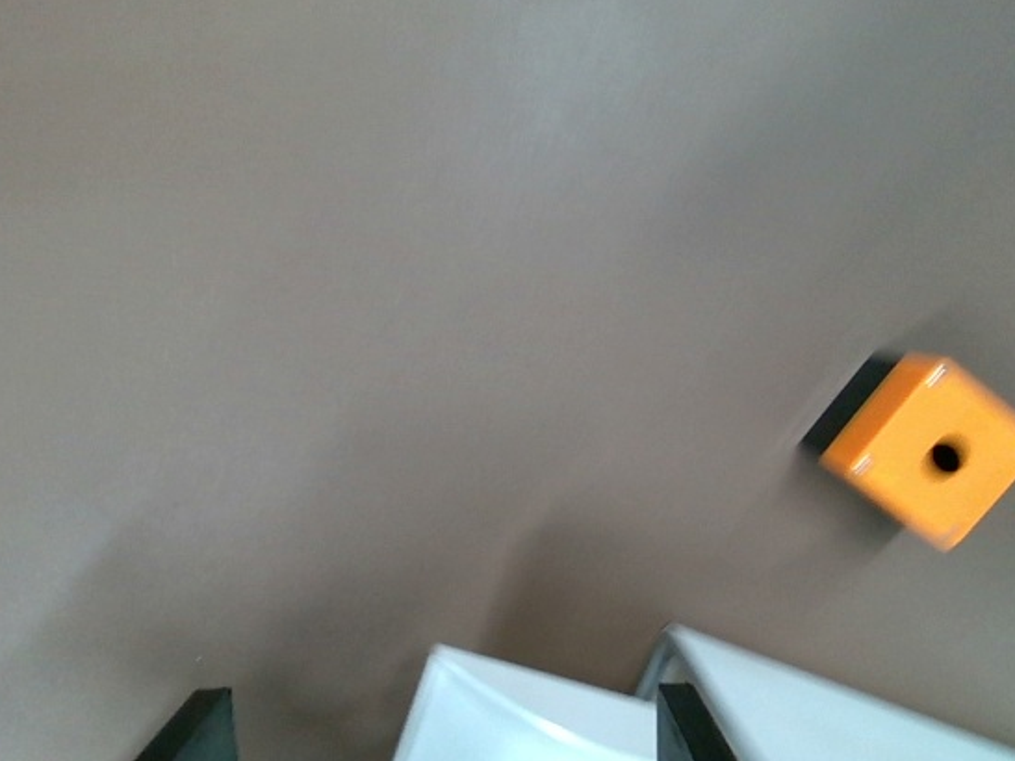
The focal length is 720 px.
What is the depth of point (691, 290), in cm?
41.6
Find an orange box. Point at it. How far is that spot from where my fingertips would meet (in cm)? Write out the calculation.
Where the fingertips would meet: at (445, 698), depth: about 16.4 cm
Orange box: at (915, 433), depth: about 37.1 cm
Ahead = object depth - fingertip depth = 37.1 - 16.4 = 20.7 cm
Right of the fingertips: about 23.1 cm
Down from the fingertips: about -6.2 cm
Total distance = sqrt(ahead^2 + right^2 + down^2) = sqrt(20.7^2 + 23.1^2 + (-6.2)^2) = 31.6 cm
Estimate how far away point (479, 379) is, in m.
0.425
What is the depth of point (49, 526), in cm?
43.6
